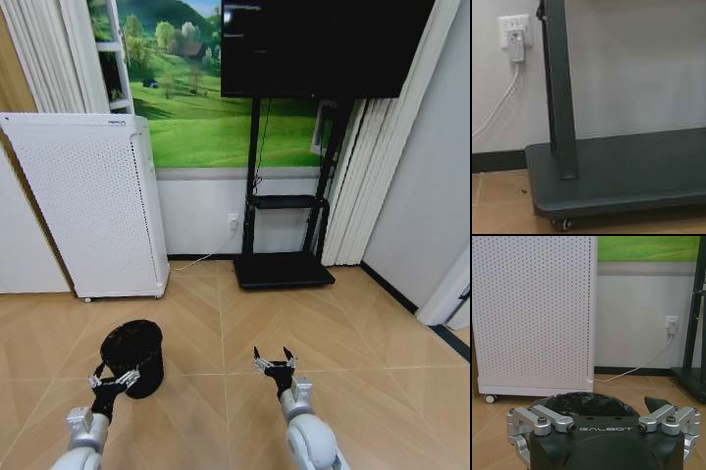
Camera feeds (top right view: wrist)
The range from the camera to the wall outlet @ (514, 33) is 49.7 in.
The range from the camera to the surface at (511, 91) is 52.0 in.
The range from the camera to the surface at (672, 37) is 53.3 in.
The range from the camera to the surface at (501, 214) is 42.5 in.
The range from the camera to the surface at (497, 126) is 52.9 in.
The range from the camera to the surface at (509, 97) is 52.4 in.
